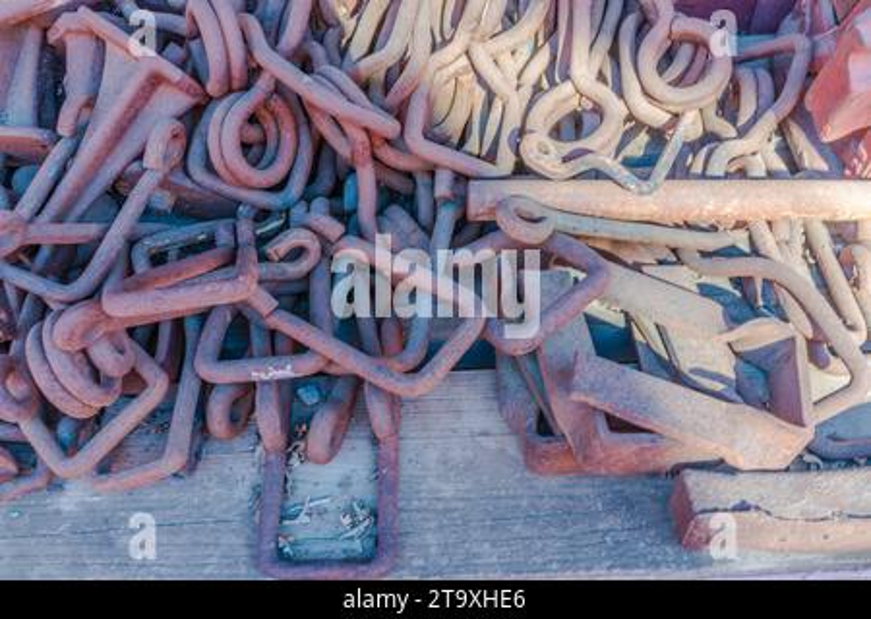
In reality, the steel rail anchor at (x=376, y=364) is 0.104 m wide.
